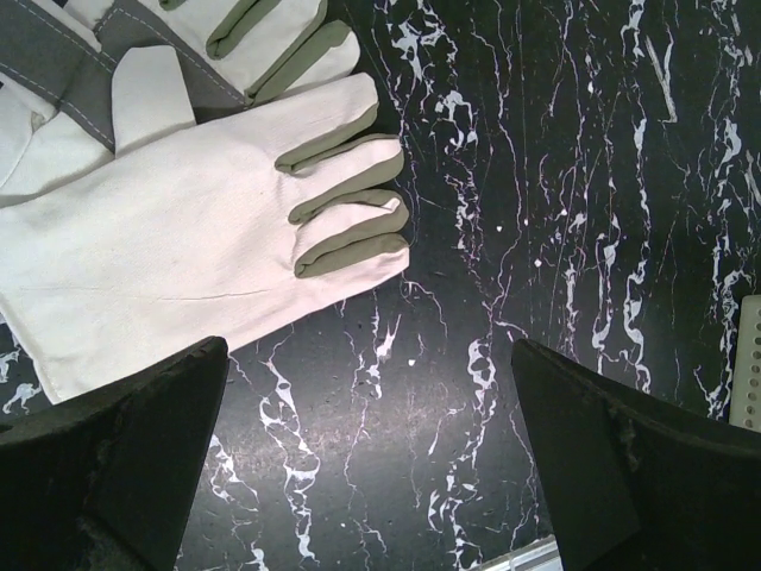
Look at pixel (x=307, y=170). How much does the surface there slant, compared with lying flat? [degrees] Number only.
12
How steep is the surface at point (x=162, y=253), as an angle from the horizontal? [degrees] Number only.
8
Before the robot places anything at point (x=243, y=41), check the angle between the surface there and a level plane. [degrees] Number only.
4
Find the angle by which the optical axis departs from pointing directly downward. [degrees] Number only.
23
